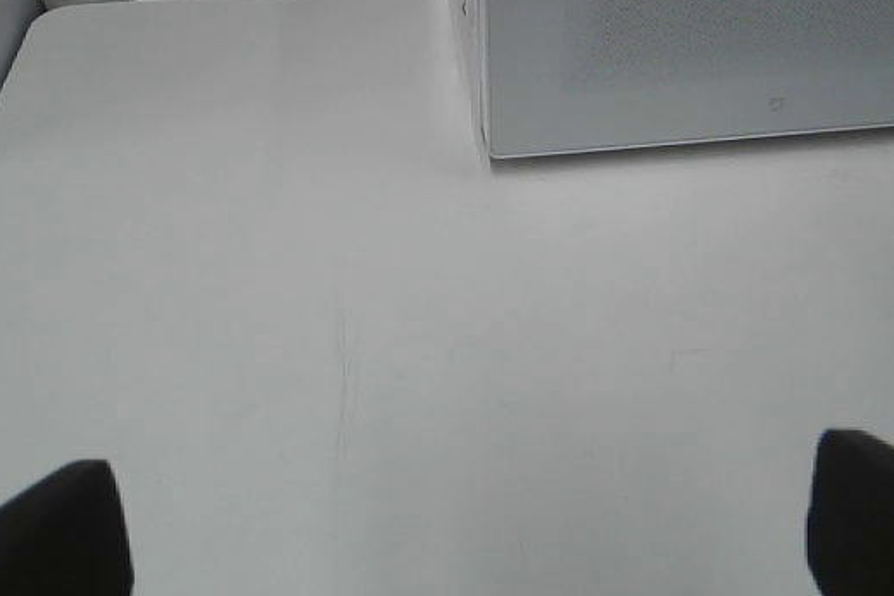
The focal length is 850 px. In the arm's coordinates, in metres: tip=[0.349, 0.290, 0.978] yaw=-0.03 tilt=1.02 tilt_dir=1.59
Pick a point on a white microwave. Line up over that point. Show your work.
White microwave: pixel (620, 33)
Where the gripper would land: below the image
Offset right in the image ≈ 0.073 m
Offset up in the image ≈ 0.366 m
Image right, in the arm's axes = (cos(yaw), sin(yaw)) = (cos(-0.03), sin(-0.03)) = (1.000, -0.030)
Image up, in the arm's axes = (-sin(yaw), cos(yaw)) = (0.030, 1.000)
Move = offset right * image right + offset up * image up = 0.073 * (1.000, -0.030) + 0.366 * (0.030, 1.000) = (0.084, 0.364) m
New position = tip + move = (0.349, 0.290) + (0.084, 0.364) = (0.433, 0.654) m
Distance to move = sqrt(0.084^2 + 0.364^2) = 0.374 m
Lined up to begin with (within 0.02 m)? 0.374 >= 0.02, so no
